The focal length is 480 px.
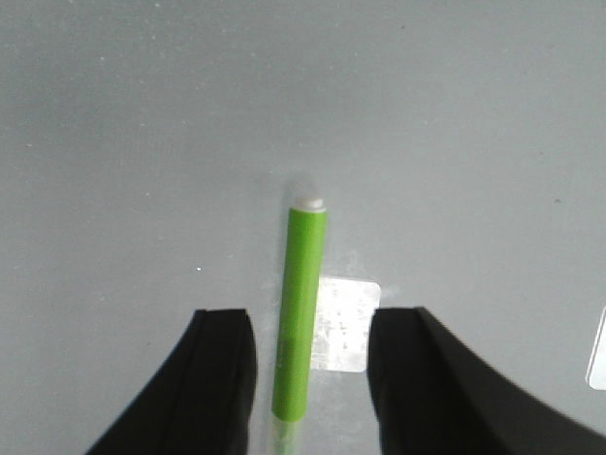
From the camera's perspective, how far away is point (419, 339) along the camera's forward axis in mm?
99

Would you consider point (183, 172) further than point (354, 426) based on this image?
No

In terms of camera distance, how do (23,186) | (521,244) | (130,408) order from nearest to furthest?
(130,408) → (23,186) → (521,244)

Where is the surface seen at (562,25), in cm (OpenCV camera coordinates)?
(11.4, -8.8, 21.0)

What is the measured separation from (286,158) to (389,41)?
6.6 cm

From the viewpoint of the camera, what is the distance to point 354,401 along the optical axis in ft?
0.763

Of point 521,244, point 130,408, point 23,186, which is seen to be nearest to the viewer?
point 130,408

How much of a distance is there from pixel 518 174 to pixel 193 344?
179mm

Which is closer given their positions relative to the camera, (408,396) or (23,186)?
(408,396)

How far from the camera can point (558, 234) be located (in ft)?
0.746

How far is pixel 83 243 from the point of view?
20.5cm

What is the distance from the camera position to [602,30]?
212 mm

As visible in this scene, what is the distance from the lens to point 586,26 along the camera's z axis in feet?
0.692

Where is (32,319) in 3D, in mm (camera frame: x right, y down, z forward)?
(-117, 40, 209)

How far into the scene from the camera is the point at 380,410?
0.098m

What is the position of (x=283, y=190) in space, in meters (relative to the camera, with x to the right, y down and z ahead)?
(-0.009, -0.016, 0.210)

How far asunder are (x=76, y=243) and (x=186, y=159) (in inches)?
2.32

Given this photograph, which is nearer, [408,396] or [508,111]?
[408,396]

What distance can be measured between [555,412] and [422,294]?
0.506 feet

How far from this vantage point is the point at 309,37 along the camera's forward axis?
20.0cm

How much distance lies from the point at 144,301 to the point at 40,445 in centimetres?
8.3

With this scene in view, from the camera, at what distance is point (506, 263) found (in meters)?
0.227

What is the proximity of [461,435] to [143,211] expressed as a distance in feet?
0.542
